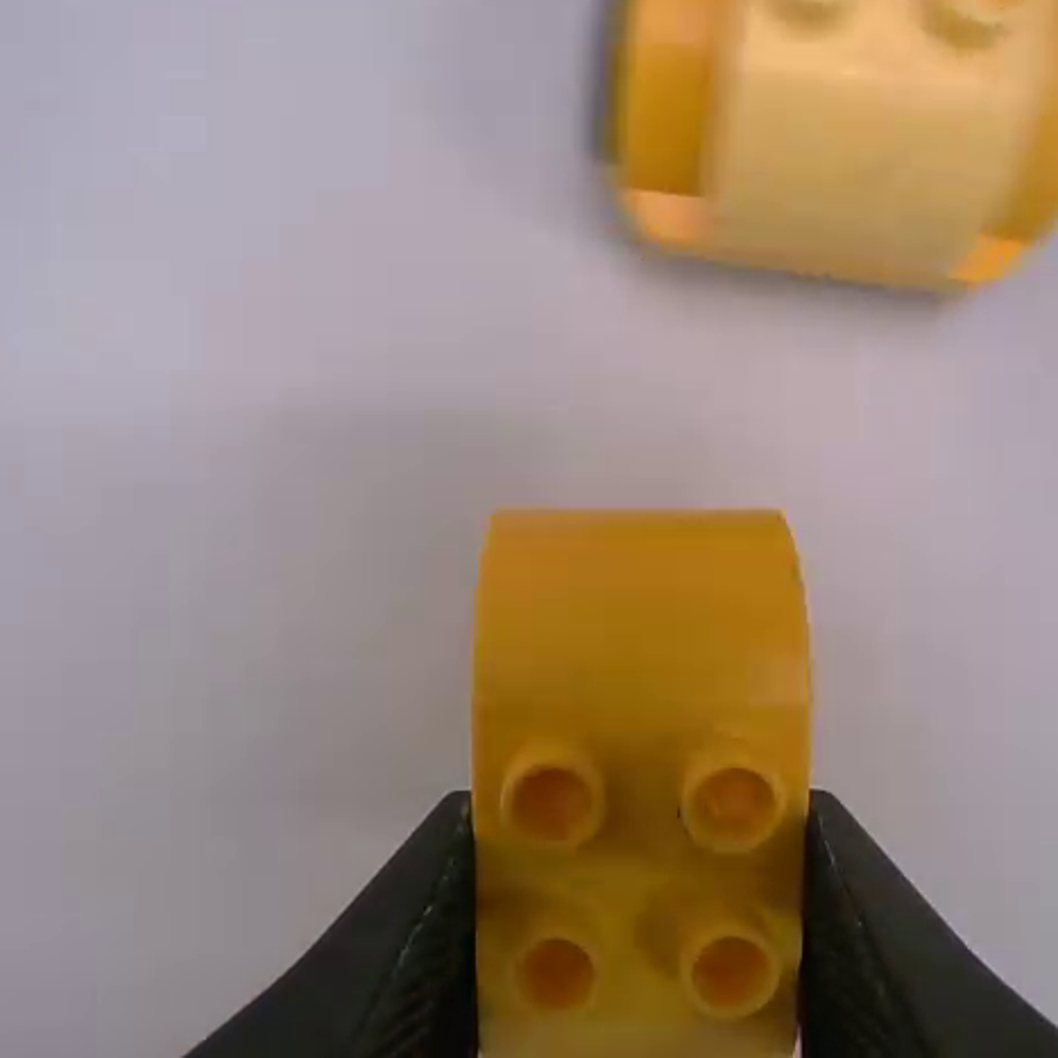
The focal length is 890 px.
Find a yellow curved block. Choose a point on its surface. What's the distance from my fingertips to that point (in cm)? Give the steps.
Where the fingertips would meet: pixel (628, 843), depth ≈ 9.5 cm
Yellow curved block: pixel (642, 671), depth ≈ 8.4 cm
Ahead = object depth - fingertip depth = 8.4 - 9.5 = -1.1 cm
Right of the fingertips ≈ 0.1 cm
Down from the fingertips ≈ -2.0 cm
Distance = sqrt(ahead^2 + right^2 + down^2) = sqrt((-1.1)^2 + 0.1^2 + (-2.0)^2) = 2.3 cm
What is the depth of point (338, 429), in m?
0.133
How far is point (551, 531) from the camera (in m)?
0.094
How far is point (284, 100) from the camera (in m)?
0.128
